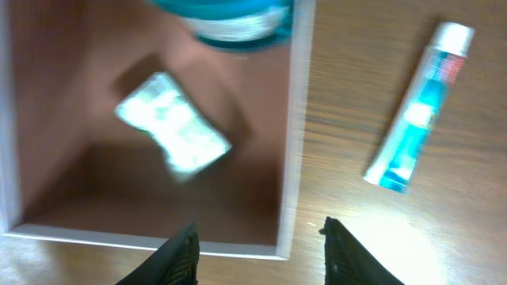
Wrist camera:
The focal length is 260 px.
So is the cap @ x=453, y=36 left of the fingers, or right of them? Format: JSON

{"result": "right"}

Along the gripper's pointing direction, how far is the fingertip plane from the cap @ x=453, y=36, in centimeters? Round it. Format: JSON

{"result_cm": 15}

